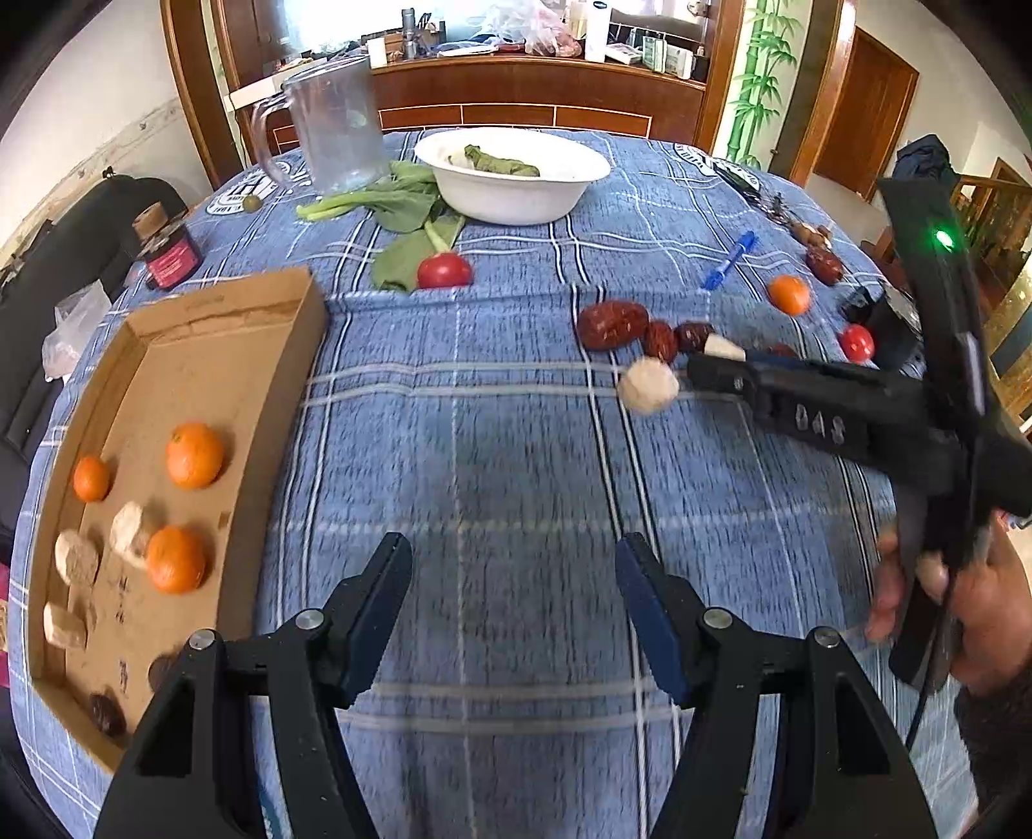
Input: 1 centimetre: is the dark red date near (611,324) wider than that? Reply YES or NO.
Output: YES.
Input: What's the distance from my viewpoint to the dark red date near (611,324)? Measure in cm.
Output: 19.7 centimetres.
